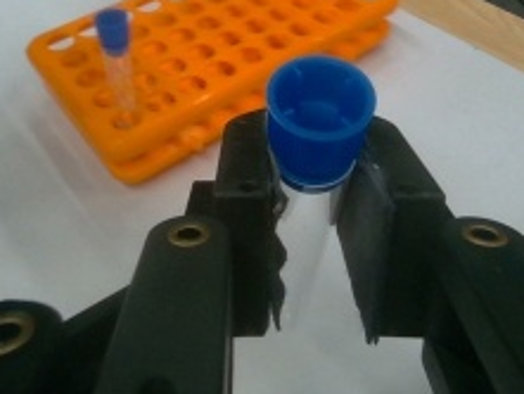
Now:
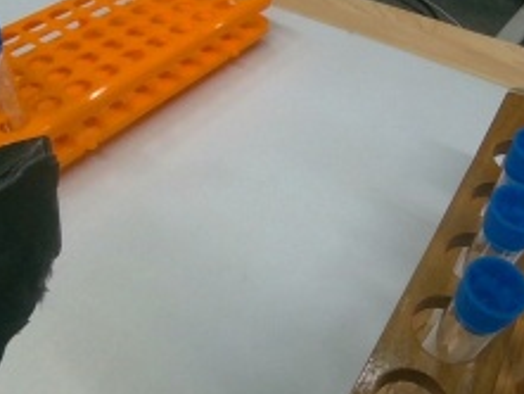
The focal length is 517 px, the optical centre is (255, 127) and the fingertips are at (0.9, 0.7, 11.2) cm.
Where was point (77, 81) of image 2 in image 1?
[191, 78]
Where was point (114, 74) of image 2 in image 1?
[231, 75]
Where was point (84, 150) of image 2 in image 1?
[189, 150]
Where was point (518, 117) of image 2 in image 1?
out of view
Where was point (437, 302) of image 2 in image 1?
out of view
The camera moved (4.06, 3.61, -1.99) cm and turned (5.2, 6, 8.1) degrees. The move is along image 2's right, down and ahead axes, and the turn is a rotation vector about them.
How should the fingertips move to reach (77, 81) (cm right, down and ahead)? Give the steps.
In image 1: (191, 78)
Lens distortion: small
With the camera's turn undone = (191, 78) rotated by (-5.2, -6, -8.1) degrees = (133, 138)
Disparity in y = 138 - 81 = 57 px
Pixels from centre = 138 - 127 = 11 px
Depth = (focal length * move down - pixels from centre * move ahead) / disparity = (517 * 3.61 - 11 * (-1.99)) / 57 = (1866.37 - (-21.89)) / 57 = 1888.26 / 57 = 33.1 cm
Right of the camera = (x - centre x) * depth / focal length = (77 - 255) * 33.1 / 517 = -11.4 cm
Down from the camera = (y - centre y) * depth / focal length = (81 - 127) * 33.1 / 517 = -2.9 cm
Offset = (right, down, depth) - fingertips = (-11.4, -2.9, 33.1) - (0.9, 0.7, 11.2) = (-12.3, -3.6, 21.9) cm
Between the fingers? no
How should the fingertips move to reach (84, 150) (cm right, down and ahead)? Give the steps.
In image 1: (189, 150)
Lens distortion: small
With the camera's turn undone = (189, 150) rotated by (-5.2, -6, -8.1) degrees = (140, 211)
Disparity in y = 211 - 150 = 61 px
Pixels from centre = 211 - 127 = 84 px
Depth = (focal length * move down - pixels from centre * move ahead) / disparity = (517 * 3.61 - 84 * (-1.99)) / 61 = (1866.37 - (-167.16)) / 61 = 2033.53 / 61 = 33.3 cm
Right of the camera = (x - centre x) * depth / focal length = (84 - 255) * 33.3 / 517 = -11.0 cm
Down from the camera = (y - centre y) * depth / focal length = (150 - 127) * 33.3 / 517 = 1.5 cm
Offset = (right, down, depth) - fingertips = (-11.0, 1.5, 33.3) - (0.9, 0.7, 11.2) = (-11.9, 0.8, 22.1) cm
Between the fingers? no
